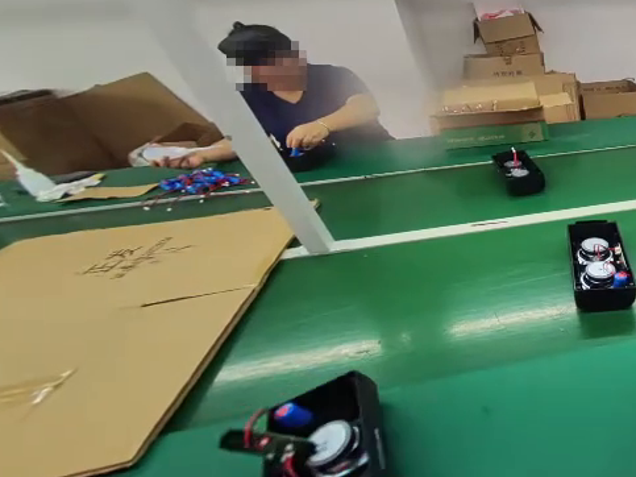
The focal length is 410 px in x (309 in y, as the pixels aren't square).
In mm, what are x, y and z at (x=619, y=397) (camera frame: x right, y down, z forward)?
(323, 275, 456)

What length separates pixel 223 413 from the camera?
750 millimetres

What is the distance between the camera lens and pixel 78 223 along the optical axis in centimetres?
166.1

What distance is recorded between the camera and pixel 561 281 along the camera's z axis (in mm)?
703

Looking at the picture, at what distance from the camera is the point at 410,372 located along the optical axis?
66.4cm

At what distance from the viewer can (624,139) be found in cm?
103.5

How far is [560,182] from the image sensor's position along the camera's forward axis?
974mm

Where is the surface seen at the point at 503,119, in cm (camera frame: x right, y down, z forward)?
(45.9, -45.8, 117.7)

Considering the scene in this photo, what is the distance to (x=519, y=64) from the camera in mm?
2388

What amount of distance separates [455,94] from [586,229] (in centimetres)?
106.3

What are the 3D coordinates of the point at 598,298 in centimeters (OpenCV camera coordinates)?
(36.6, 14.0, 55.8)

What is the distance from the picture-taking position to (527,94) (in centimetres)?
131.7

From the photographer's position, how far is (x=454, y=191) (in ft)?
3.85
